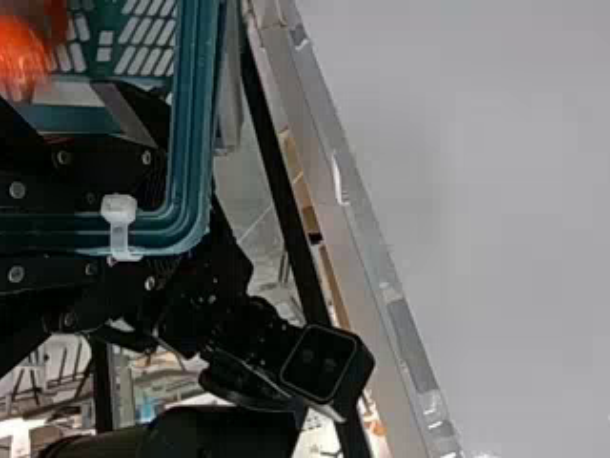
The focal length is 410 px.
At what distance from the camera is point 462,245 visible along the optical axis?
0.526 ft

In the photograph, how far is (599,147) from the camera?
6.56 inches

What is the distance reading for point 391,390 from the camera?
610 millimetres

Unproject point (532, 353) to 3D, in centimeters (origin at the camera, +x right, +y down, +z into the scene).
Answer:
(8.3, 4.6, 14.5)

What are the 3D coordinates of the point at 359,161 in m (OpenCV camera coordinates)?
(0.024, -0.029, 0.177)

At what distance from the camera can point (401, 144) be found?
17.8 cm

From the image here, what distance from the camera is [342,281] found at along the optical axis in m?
0.741

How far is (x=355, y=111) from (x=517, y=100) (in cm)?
7.2

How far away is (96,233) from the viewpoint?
115 millimetres

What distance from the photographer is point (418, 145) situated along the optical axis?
0.177 m

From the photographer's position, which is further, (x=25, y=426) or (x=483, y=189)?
(x=25, y=426)

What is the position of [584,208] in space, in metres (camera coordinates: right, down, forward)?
(0.113, -0.008, 0.160)

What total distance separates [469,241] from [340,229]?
1.886 feet

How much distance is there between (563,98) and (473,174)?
2.20 inches

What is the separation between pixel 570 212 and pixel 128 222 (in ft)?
0.529

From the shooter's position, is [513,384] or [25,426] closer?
[513,384]

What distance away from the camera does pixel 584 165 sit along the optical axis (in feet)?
0.541

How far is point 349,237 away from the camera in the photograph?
700 mm

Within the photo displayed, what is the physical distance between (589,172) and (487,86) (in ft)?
0.188

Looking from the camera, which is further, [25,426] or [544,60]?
[25,426]

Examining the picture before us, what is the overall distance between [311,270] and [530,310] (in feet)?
1.910
